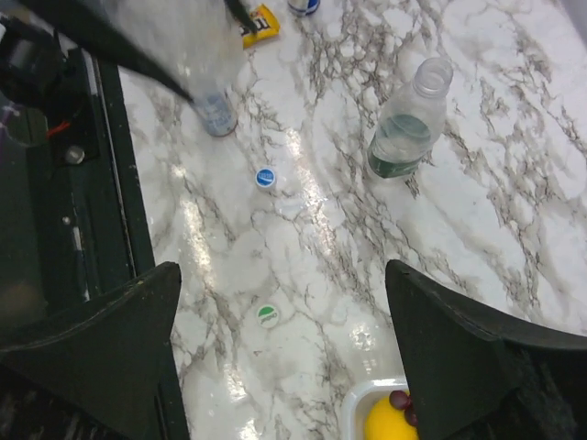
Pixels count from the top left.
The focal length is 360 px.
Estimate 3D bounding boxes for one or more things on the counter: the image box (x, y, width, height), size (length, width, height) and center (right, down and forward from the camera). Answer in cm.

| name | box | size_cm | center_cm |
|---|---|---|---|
| clear plastic bottle | [368, 58, 85, 121] | [5.5, 5.2, 22.4] | [11.6, -8.2, 40.6] |

